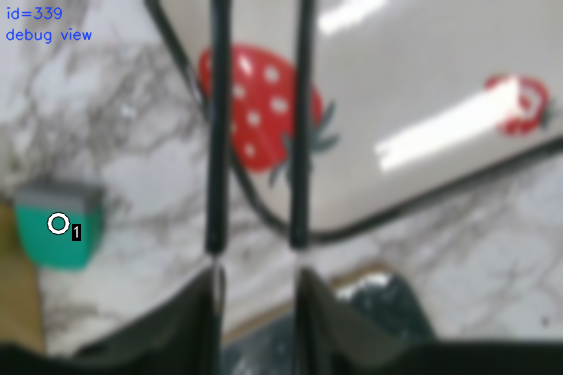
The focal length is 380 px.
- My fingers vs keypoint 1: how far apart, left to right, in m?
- left: 0.119m
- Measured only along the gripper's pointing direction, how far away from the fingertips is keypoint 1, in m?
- 0.062m
